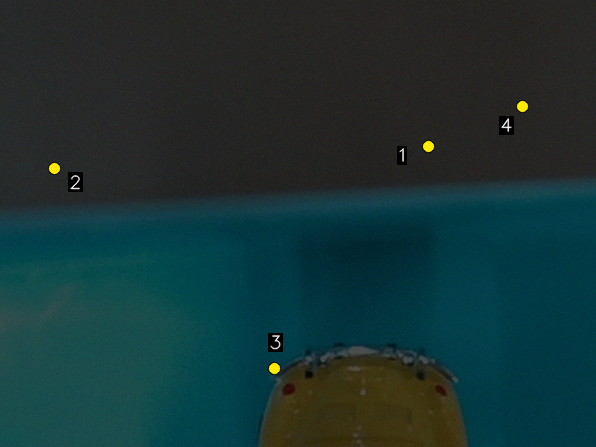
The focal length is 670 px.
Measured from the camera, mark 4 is two hundred fifty-nine millimetres away.
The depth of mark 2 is two hundred twenty-seven millimetres.
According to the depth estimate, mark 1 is two hundred fifty millimetres from the camera.
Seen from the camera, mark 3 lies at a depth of two hundred thirty millimetres.
